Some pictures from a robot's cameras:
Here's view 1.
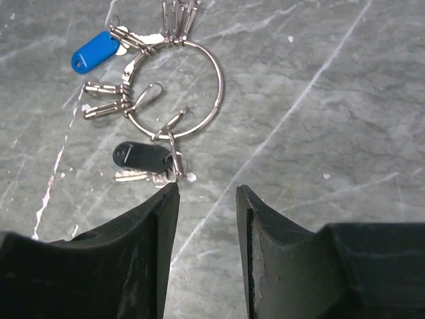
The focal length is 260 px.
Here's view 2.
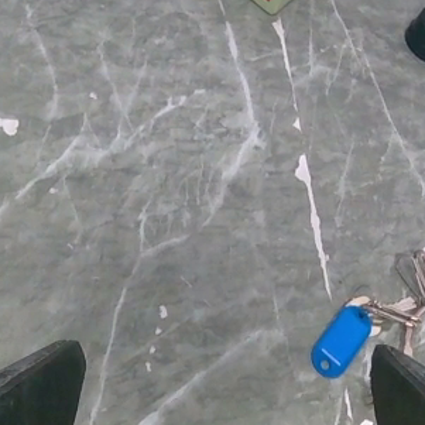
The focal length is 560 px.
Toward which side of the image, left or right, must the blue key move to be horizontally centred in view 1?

right

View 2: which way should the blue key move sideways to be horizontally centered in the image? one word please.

left

